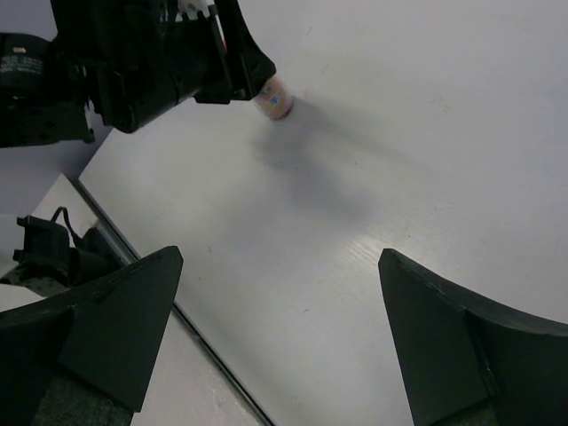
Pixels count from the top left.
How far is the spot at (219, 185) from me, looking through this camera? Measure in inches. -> About 19.8in.
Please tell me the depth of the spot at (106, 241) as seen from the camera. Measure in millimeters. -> About 562mm.
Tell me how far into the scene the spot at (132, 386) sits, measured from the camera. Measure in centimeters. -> About 10.7cm.
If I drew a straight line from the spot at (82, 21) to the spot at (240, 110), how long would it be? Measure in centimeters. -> About 31.2cm.
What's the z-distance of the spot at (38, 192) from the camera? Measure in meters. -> About 0.696m.
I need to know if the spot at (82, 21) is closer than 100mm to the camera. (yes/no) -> No.
